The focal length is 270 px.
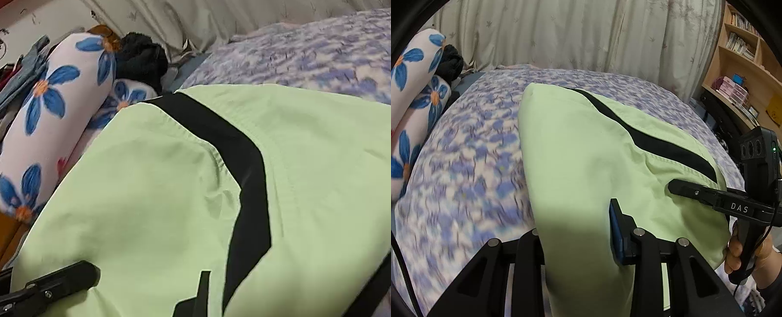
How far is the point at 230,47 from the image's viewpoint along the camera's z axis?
3.597ft

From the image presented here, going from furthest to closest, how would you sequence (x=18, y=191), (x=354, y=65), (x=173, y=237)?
(x=18, y=191), (x=354, y=65), (x=173, y=237)

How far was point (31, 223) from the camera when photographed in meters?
0.620

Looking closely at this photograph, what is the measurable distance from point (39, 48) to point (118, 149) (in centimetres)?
90.1

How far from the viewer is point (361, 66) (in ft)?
1.468

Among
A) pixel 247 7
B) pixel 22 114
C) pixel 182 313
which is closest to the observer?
pixel 182 313

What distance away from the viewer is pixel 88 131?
789mm

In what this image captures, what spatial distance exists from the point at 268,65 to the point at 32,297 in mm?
749

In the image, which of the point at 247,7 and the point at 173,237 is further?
the point at 247,7

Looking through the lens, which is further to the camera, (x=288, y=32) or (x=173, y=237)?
(x=288, y=32)

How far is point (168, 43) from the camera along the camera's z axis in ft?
4.199

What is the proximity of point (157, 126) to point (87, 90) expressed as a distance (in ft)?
2.057

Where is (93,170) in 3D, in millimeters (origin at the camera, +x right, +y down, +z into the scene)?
(-91, 8, 223)

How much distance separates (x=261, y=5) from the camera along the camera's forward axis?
1061mm

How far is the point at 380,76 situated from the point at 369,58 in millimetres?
97

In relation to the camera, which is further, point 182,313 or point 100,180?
point 100,180

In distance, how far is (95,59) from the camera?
0.761m

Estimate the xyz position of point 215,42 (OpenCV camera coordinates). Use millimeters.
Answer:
(87, -607, 1268)

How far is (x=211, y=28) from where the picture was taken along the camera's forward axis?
3.983ft

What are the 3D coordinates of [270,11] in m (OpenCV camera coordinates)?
(0.321, -0.712, 1.068)

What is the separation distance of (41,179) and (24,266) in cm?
53.3

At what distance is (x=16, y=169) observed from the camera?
1.957 feet

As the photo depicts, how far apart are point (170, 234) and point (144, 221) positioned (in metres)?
0.022
